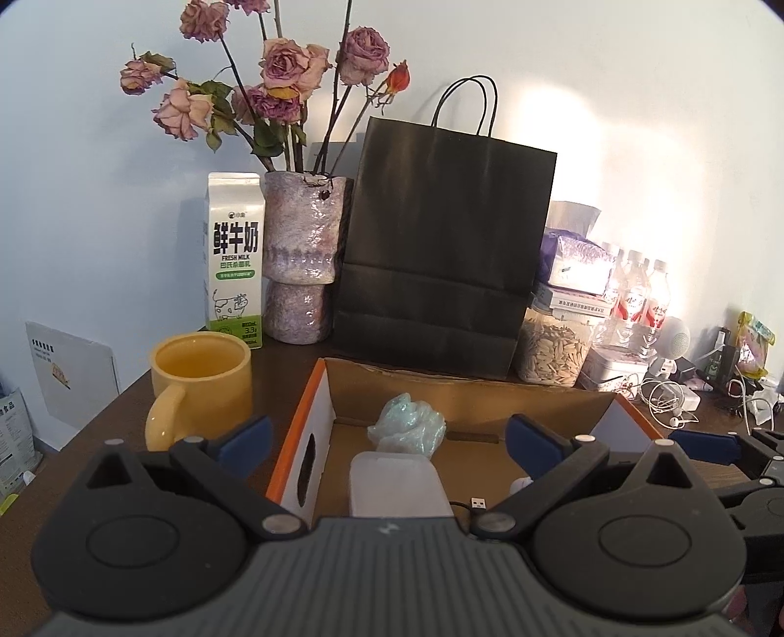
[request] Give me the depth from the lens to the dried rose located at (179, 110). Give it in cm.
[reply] approx. 30.1 cm
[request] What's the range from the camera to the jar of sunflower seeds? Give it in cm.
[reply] approx. 49.1 cm
